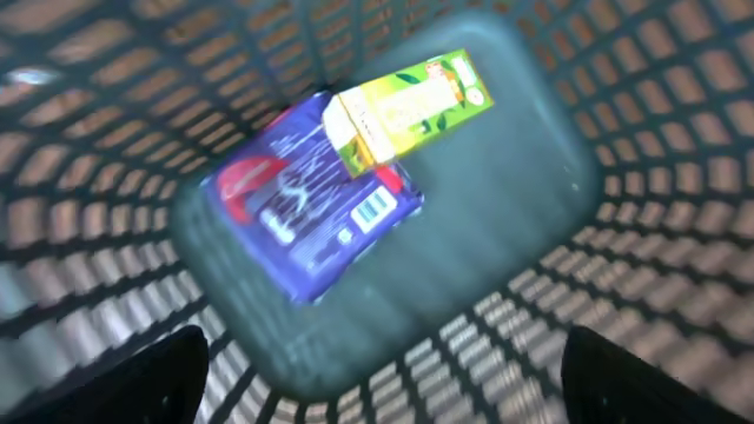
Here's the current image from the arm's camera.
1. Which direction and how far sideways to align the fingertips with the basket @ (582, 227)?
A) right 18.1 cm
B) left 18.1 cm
A
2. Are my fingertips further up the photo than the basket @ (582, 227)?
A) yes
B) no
B
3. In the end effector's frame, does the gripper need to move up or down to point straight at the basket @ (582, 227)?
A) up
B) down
B
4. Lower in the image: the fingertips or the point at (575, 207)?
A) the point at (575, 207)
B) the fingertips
B
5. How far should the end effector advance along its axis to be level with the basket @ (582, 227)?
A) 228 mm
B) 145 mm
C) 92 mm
A
